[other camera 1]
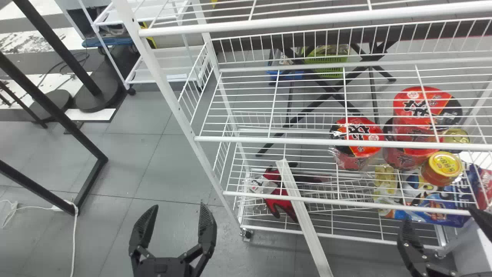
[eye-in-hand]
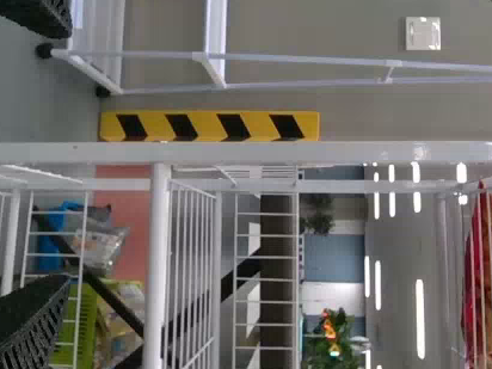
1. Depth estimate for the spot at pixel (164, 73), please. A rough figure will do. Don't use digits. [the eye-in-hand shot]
one hundred seventy-six centimetres
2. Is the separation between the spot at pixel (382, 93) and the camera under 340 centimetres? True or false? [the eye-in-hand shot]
true
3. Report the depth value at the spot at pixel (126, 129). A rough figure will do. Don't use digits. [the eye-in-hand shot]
one hundred seventy-four centimetres
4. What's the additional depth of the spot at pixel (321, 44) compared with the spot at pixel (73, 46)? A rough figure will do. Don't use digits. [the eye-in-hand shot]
twenty-eight centimetres
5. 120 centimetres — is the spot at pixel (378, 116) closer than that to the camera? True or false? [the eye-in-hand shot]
false
